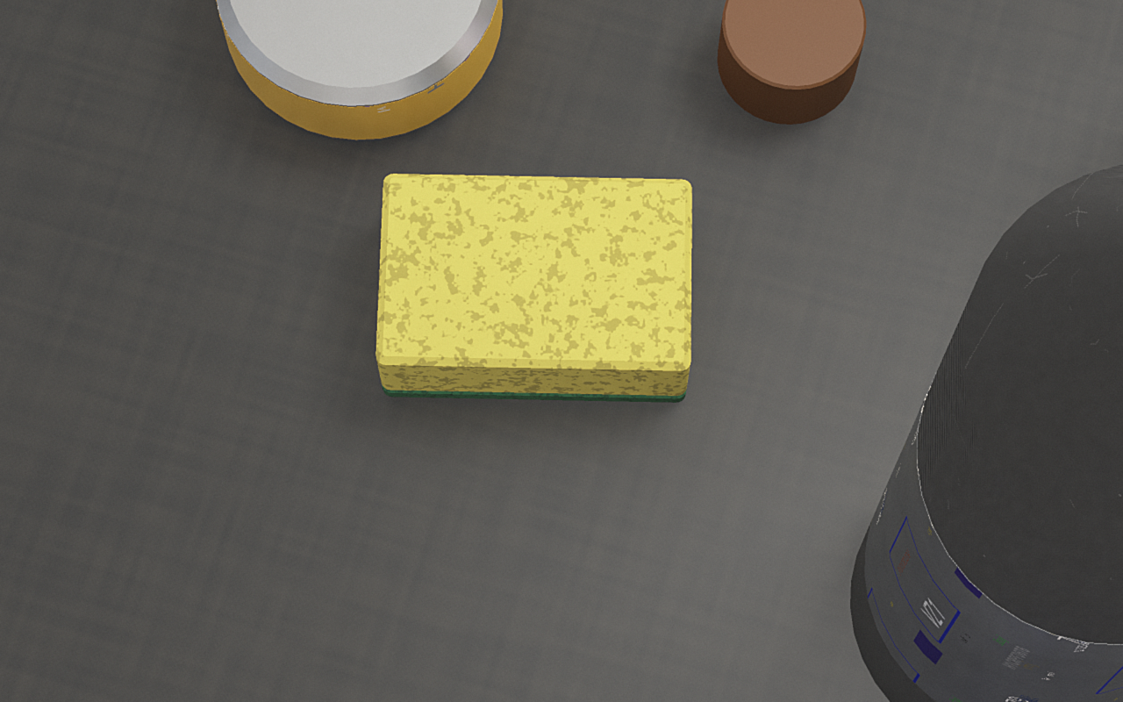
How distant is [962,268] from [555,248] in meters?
0.13

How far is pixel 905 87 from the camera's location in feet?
2.77

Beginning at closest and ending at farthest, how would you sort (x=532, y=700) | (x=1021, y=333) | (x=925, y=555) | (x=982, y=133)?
(x=1021, y=333), (x=925, y=555), (x=532, y=700), (x=982, y=133)

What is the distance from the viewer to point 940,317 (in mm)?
821

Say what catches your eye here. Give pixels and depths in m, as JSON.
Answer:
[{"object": "cylinder", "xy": [790, 55], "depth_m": 0.815}]

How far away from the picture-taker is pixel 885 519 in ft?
2.33

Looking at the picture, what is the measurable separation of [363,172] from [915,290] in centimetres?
16.9

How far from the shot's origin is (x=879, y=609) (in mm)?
740

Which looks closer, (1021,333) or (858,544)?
(1021,333)

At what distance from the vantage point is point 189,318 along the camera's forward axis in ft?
2.69

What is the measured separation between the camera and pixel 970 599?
0.65 meters

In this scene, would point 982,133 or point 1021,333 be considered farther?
point 982,133

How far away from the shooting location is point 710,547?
0.80 meters

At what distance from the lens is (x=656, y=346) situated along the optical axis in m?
0.78

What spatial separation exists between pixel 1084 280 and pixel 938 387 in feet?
0.26

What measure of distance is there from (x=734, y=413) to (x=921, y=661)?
0.381ft

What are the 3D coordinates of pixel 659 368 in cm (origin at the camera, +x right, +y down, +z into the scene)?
(2.8, 0.5, 78.2)

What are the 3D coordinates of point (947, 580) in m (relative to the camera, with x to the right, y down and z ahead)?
(0.091, 0.054, 0.653)
